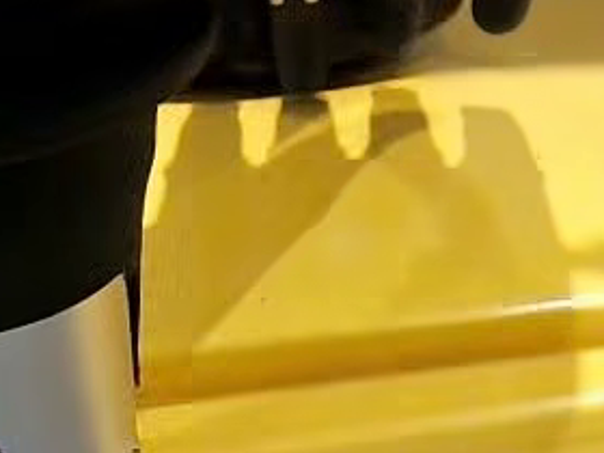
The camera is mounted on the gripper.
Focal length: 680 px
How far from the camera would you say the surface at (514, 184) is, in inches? Roughly 6.1 in from the viewpoint.
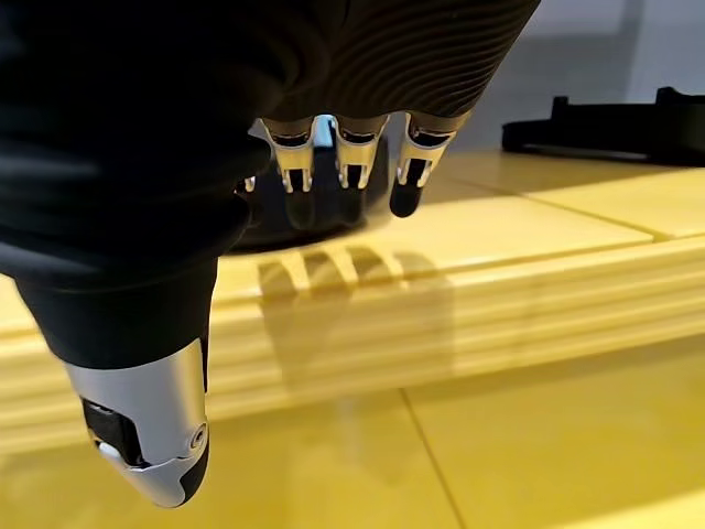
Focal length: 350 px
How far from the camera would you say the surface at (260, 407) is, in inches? Roughly 6.0 in from the viewpoint.
